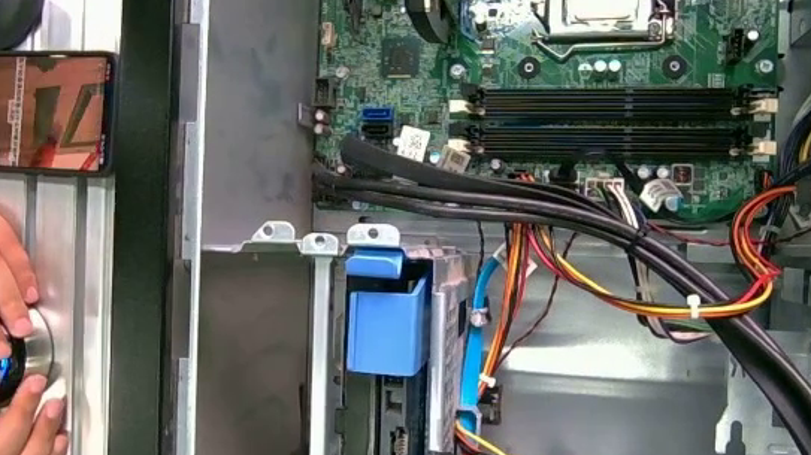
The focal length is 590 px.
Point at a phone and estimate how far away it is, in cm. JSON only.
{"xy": [30, 111], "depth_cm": 38.4}
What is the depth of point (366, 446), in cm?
19.4
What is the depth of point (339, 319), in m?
0.20
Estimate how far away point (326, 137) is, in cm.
34.1
